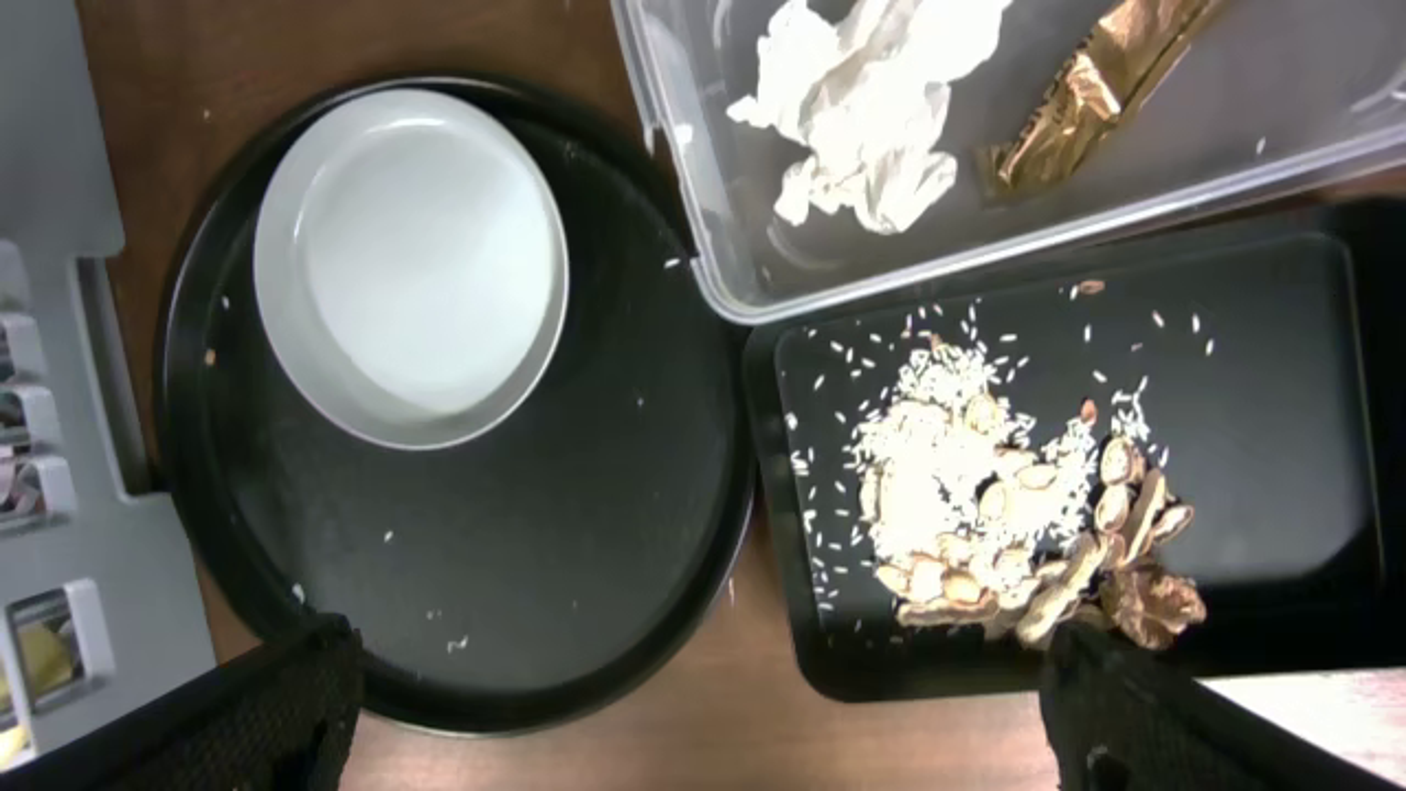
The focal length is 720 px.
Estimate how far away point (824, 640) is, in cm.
36.6
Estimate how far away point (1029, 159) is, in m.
0.31
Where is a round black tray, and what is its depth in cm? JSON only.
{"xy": [519, 556], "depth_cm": 40.4}
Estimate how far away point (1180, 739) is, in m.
0.07
